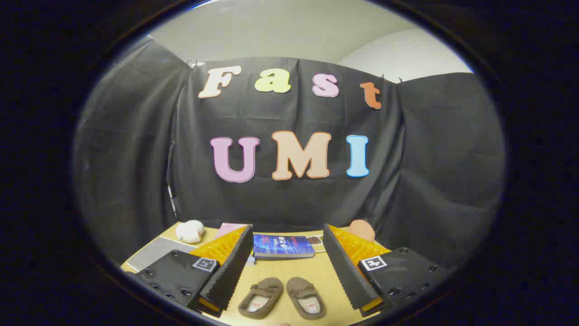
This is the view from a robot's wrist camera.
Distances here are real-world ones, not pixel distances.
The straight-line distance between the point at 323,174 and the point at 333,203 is 9.0 inches.
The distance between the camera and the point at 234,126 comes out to 32.2 inches.
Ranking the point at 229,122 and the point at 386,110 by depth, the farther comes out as the point at 386,110.
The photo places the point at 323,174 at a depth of 35.9 inches.
